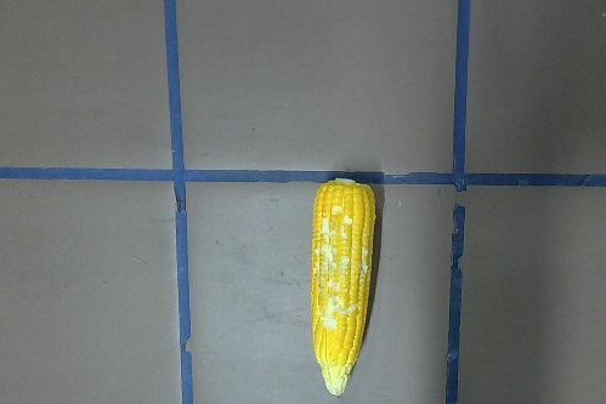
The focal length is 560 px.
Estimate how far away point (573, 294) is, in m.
0.484
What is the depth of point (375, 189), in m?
0.479
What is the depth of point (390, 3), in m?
0.451
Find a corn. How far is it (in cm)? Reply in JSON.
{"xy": [344, 211], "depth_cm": 43.4}
